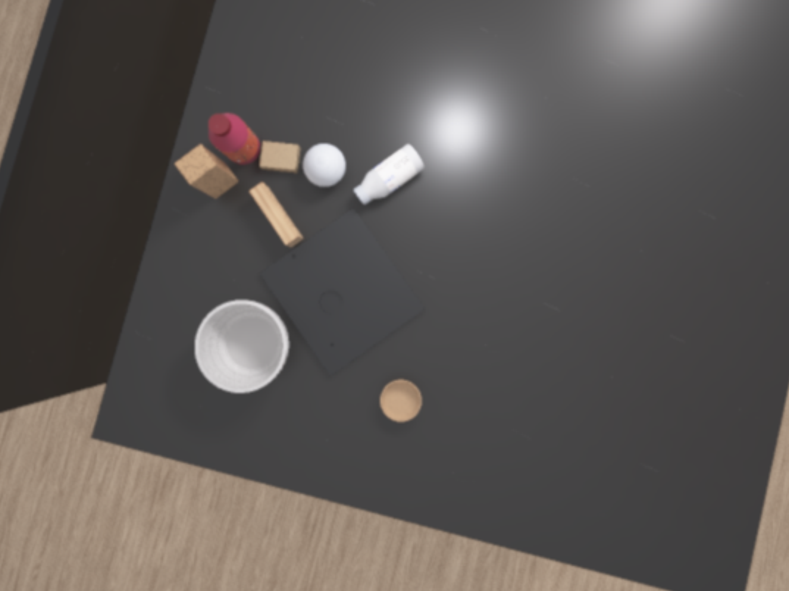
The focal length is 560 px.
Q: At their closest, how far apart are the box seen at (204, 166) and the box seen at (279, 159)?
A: 4.5 cm
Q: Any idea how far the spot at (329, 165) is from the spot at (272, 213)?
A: 12.0 cm
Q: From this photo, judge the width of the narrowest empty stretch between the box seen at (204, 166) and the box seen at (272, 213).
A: 3.7 cm
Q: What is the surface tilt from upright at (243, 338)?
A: 90 deg
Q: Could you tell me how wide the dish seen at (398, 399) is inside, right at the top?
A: 6.1 cm
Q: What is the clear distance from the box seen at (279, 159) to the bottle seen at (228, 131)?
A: 0.8 cm
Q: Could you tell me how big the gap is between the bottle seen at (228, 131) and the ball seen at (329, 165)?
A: 8.4 cm
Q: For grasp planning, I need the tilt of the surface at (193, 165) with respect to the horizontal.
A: 0 deg
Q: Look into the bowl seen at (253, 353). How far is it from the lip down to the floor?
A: 6.4 cm
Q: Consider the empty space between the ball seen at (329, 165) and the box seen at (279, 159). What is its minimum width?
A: 1.7 cm
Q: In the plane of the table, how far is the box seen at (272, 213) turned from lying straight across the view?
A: 55 deg
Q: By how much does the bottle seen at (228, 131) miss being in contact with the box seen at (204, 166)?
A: 1.2 cm
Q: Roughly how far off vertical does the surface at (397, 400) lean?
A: 90 deg
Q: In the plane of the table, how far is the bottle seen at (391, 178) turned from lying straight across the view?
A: 36 deg
